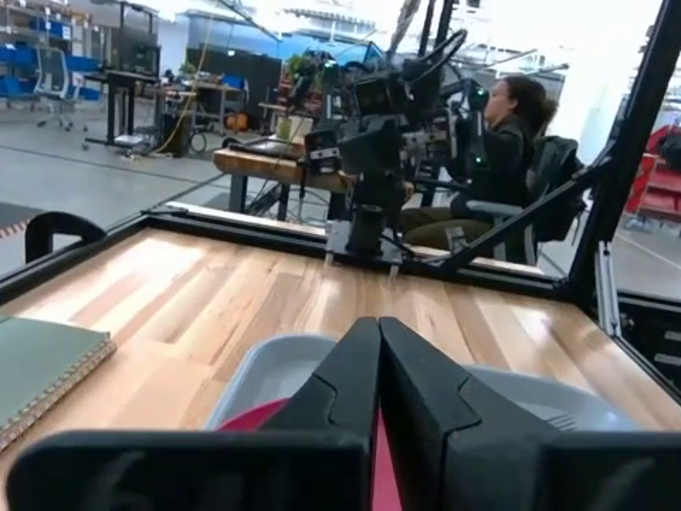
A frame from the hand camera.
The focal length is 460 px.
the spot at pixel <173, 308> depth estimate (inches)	20
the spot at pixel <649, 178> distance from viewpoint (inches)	208
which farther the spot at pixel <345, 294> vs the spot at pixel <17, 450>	spot at pixel <345, 294>
